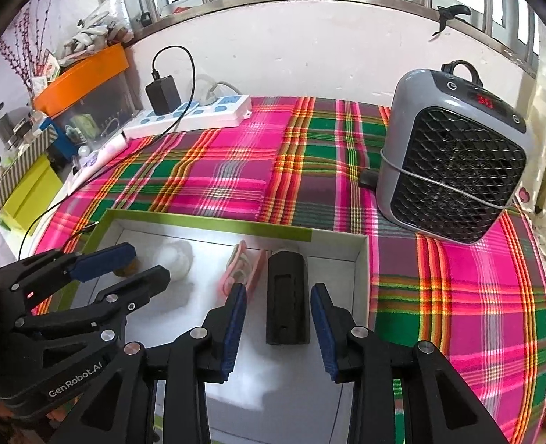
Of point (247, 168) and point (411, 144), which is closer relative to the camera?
point (411, 144)

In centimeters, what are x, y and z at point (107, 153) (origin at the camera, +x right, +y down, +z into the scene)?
(-29.4, -12.5, 31.2)

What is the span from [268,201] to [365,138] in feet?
0.539

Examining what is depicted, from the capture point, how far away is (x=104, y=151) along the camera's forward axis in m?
0.307

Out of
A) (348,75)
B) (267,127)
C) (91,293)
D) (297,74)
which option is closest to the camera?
(91,293)

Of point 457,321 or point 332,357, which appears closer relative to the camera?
point 332,357

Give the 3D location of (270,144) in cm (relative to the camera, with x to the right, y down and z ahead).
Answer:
(-0.4, -9.7, 27.4)

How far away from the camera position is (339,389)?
109mm

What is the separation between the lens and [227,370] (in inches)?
2.61

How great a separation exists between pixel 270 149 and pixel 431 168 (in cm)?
18.9

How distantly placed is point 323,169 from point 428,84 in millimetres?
150

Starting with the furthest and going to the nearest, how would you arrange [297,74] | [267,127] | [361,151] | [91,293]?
[297,74], [267,127], [361,151], [91,293]

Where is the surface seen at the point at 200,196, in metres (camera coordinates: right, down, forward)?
(-0.076, -0.027, 0.227)

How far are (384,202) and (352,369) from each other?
13.7 centimetres

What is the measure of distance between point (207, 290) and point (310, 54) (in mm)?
421

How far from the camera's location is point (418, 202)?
14.3 cm

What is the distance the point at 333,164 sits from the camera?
0.236 meters

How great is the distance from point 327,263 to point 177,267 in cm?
11.5

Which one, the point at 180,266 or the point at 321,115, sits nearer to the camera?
the point at 180,266

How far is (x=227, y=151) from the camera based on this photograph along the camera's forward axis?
27.5cm

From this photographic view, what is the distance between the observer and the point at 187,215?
0.535ft

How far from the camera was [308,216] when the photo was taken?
0.197m

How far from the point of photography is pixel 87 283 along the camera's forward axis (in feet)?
0.536
